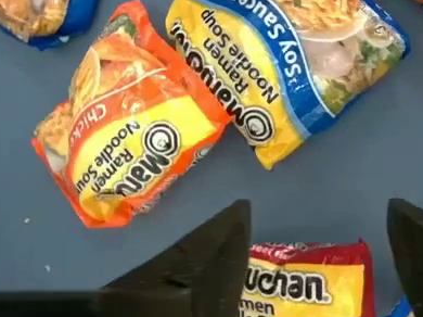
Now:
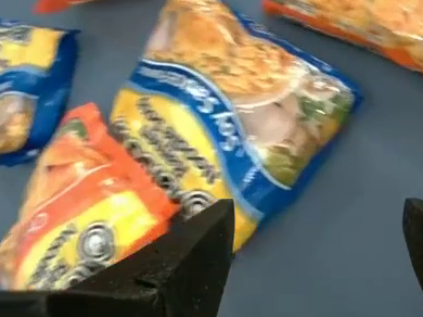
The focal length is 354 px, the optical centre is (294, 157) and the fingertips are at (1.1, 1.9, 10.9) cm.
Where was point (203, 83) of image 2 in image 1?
[273, 9]
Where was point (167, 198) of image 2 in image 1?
[224, 108]
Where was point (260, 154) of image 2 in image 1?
[319, 85]
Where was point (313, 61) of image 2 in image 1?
[377, 8]
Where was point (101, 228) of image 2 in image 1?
[165, 127]
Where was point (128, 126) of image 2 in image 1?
[188, 35]
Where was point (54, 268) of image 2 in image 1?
[119, 155]
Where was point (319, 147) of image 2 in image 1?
[367, 86]
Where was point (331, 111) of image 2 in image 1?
[385, 57]
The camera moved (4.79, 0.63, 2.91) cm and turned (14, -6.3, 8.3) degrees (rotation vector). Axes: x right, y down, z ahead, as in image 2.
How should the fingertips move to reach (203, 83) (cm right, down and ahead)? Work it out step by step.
In image 1: (273, 9)
Lens distortion: small
Corrected for the turn = (273, 9) rotated by (-14, 6.3, -8.3) degrees = (298, 104)
Shift in x = 298 − 203 = 95 px
Pixels from centre = 298 − 294 = 4 px
Depth = (focal length × move right − pixels from centre × move ahead) / shift = (354 × 4.79 − 4 × 2.91) / 95 = (1695.66 − 11.64) / 95 = 1684.02 / 95 = 17.7 cm
Right of the camera = (x − centre x) × depth / focal length = (203 − 294) × 17.7 / 354 = -4.5 cm
Down from the camera = (y − centre y) × depth / focal length = (83 − 157) × 17.7 / 354 = -3.7 cm
Offset = (right, down, depth) − fingertips = (-4.5, -3.7, 17.7) − (1.1, 1.9, 10.9) = (-5.6, -5.6, 6.8) cm
Between the fingers? no
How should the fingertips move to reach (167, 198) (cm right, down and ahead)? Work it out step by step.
In image 1: (224, 108)
Lens distortion: small
Corrected for the turn = (224, 108) rotated by (-14, 6.3, -8.3) degrees = (264, 202)
Shift in x = 264 − 167 = 97 px
Pixels from centre = 264 − 294 = -30 px
Depth = (focal length × move right − pixels from centre × move ahead) / shift = (354 × 4.79 − (-30) × 2.91) / 97 = (1695.66 − (-87.3)) / 97 = 1782.96 / 97 = 18.4 cm
Right of the camera = (x − centre x) × depth / focal length = (167 − 294) × 18.4 / 354 = -6.6 cm
Down from the camera = (y − centre y) × depth / focal length = (198 − 157) × 18.4 / 354 = 2.1 cm
Offset = (right, down, depth) − fingertips = (-6.6, 2.1, 18.4) − (1.1, 1.9, 10.9) = (-7.7, 0.2, 7.5) cm
Between the fingers? no
